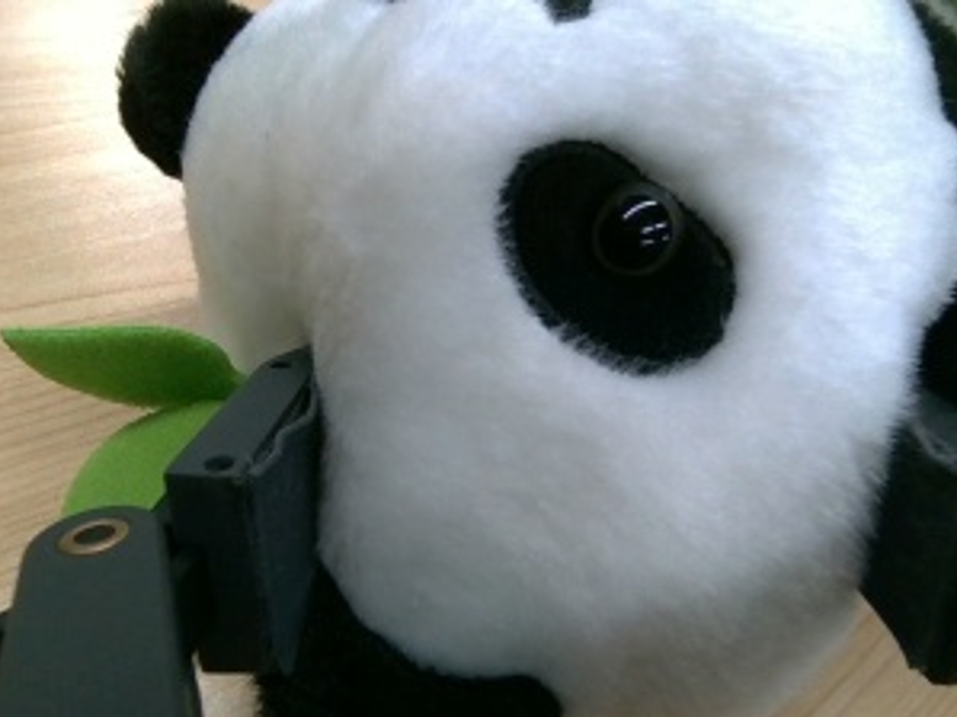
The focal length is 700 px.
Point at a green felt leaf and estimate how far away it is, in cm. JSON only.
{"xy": [148, 366], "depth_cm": 11.4}
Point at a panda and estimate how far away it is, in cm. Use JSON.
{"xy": [590, 219], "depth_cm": 7.2}
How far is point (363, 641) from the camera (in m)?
0.084
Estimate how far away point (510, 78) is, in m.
0.079
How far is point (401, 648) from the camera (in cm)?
8.3
